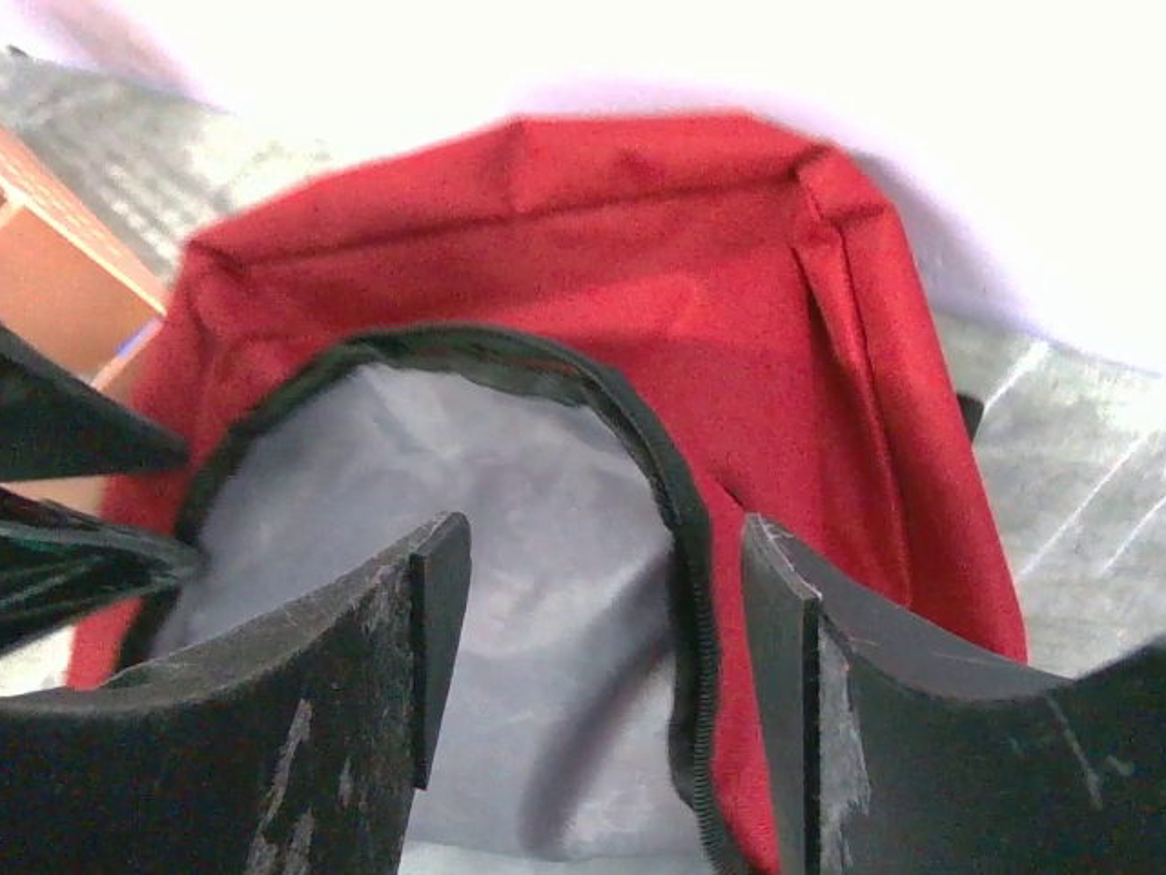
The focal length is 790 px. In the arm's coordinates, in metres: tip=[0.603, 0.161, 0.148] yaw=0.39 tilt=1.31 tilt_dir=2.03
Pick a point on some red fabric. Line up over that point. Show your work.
Red fabric: pixel (682, 241)
Spot straight below the gripper: (670, 596)
Error right in the image ~ -0.001 m
Error up in the image ~ 0.132 m
Image right, in the arm's axes = (cos(yaw), sin(yaw)) = (cos(0.39), sin(0.39)) = (0.925, 0.380)
Image up, in the arm's axes = (-sin(yaw), cos(yaw)) = (-0.380, 0.925)
Move = error right * image right + error up * image up = -0.001 * (0.925, 0.380) + 0.132 * (-0.380, 0.925) = (-0.051, 0.122) m
Goal = tip + move = (0.603, 0.161) + (-0.051, 0.122) = (0.552, 0.283) m
Distance to move = sqrt((-0.051)**2 + 0.122**2) = 0.132 m
Lined up before moving (within 0.02 m)? 0.132 >= 0.02, so no
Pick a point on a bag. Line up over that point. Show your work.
Bag: pixel (596, 383)
Spot straight below the gripper: (670, 596)
Error right in the image ~ -0.011 m
Error up in the image ~ 0.045 m
Image right, in the arm's axes = (cos(yaw), sin(yaw)) = (cos(0.39), sin(0.39)) = (0.925, 0.380)
Image up, in the arm's axes = (-sin(yaw), cos(yaw)) = (-0.380, 0.925)
Move = error right * image right + error up * image up = -0.011 * (0.925, 0.380) + 0.045 * (-0.380, 0.925) = (-0.027, 0.037) m
Goal = tip + move = (0.603, 0.161) + (-0.027, 0.037) = (0.576, 0.198) m
Distance to move = sqrt((-0.027)**2 + 0.037**2) = 0.046 m
Lined up before moving (within 0.02 m)? 0.046 >= 0.02, so no
